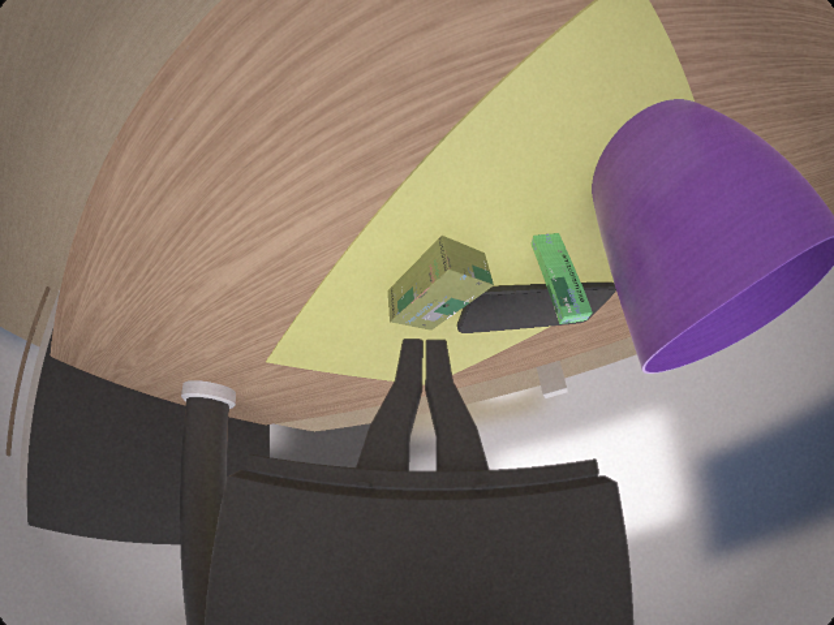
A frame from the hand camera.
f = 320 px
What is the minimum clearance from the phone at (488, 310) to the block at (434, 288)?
approximately 2 cm
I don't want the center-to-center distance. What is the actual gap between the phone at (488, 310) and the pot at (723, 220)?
approximately 7 cm
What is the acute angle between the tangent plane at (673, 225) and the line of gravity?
approximately 5°
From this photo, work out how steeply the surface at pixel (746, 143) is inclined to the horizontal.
approximately 83°
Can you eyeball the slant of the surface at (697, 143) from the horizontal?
approximately 81°
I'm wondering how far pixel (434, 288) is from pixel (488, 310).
approximately 9 cm
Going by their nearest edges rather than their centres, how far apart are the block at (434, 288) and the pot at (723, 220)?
approximately 7 cm
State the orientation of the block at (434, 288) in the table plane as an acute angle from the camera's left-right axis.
approximately 57°
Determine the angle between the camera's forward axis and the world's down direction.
approximately 61°
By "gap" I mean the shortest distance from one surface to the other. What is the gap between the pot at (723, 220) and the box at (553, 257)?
approximately 2 cm
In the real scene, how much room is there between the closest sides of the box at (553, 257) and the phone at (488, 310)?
approximately 5 cm
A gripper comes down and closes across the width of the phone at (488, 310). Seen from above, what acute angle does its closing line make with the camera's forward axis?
approximately 3°
